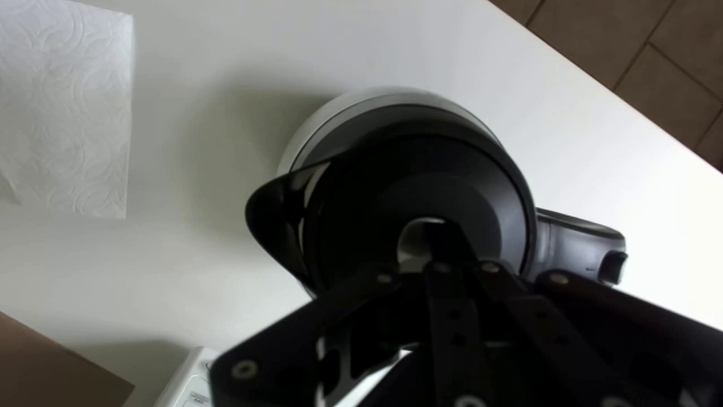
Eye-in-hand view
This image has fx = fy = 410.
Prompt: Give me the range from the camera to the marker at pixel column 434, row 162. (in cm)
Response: I can't find the marker in this picture.

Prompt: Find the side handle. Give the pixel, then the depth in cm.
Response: column 576, row 246, 20.0 centimeters

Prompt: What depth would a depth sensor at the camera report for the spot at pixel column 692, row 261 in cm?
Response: Around 42.4 centimeters

